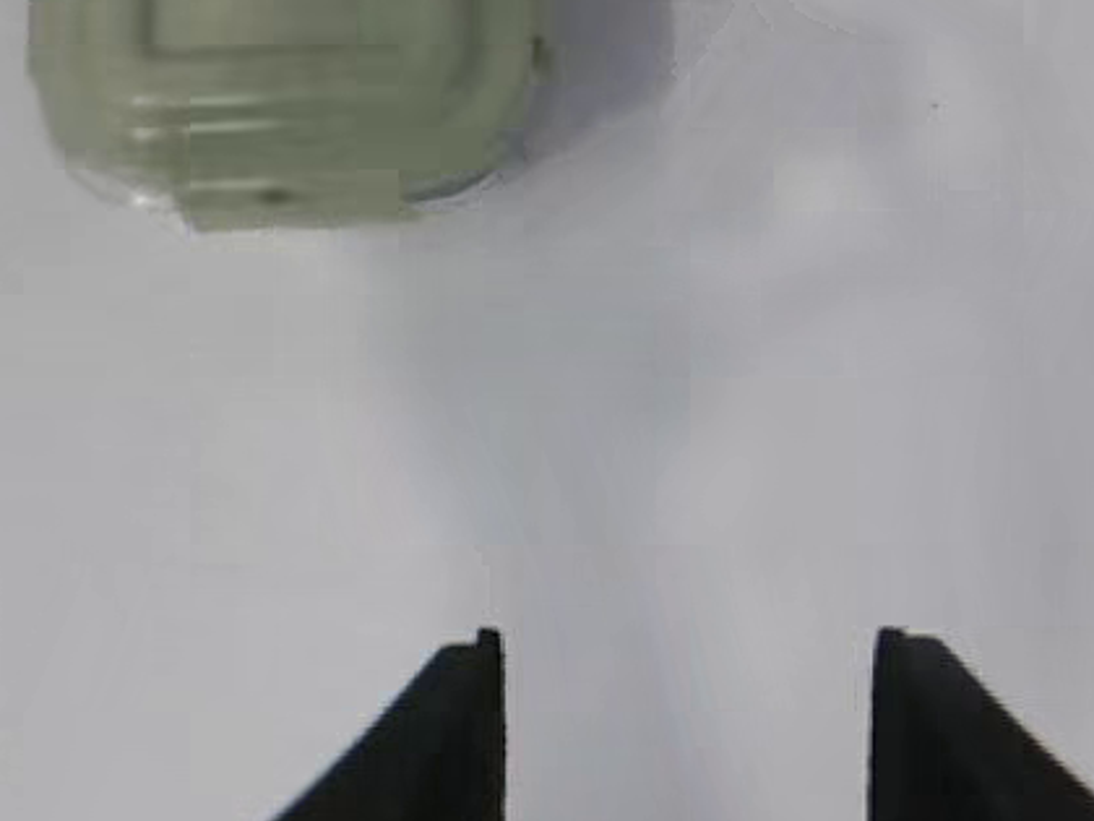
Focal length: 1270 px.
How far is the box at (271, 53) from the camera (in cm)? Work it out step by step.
Physical size ≈ 10.4 cm
Edge pixels: (29, 53), (548, 53)
Size in the image = 548 - 29 = 519 px
Distance = focal length × physical size / size in the image = 1270 × 10.4 / 519 = 25.4 cm
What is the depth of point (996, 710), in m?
0.102
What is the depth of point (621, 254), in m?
0.317
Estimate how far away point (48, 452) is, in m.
0.307
